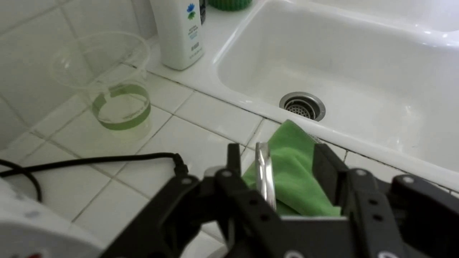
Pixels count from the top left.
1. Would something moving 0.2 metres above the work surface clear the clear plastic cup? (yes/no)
yes
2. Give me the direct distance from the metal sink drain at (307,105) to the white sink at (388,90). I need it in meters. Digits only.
0.202
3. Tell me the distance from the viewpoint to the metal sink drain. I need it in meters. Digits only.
0.673
